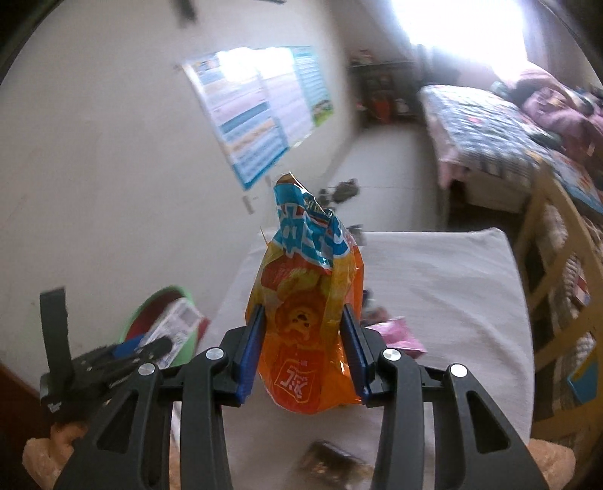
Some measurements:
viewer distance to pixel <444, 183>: 55.7 cm.
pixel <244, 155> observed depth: 84.8 cm.
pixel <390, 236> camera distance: 41.4 cm.
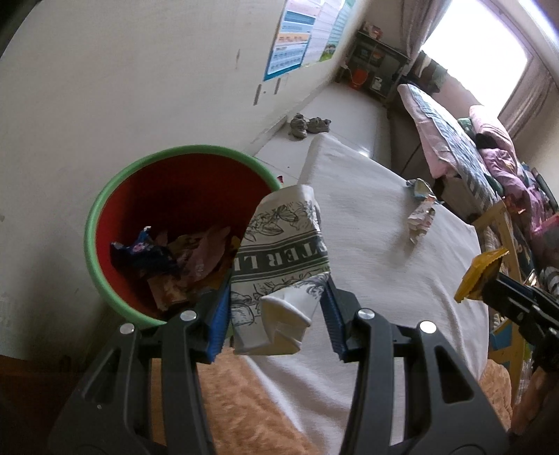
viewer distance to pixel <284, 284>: 9.9 cm.
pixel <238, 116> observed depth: 65.0 cm.
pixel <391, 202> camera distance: 36.4 cm.
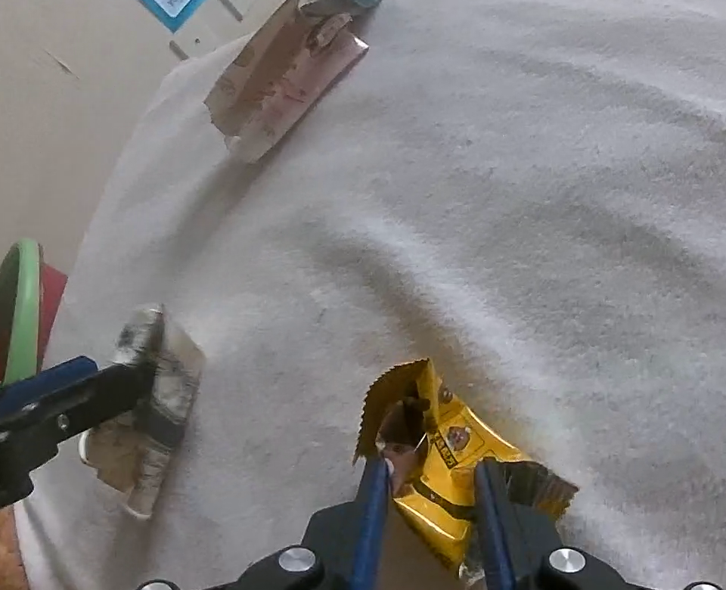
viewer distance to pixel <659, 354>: 12.7 cm.
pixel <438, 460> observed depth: 12.0 cm.
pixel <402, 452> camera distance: 12.4 cm.
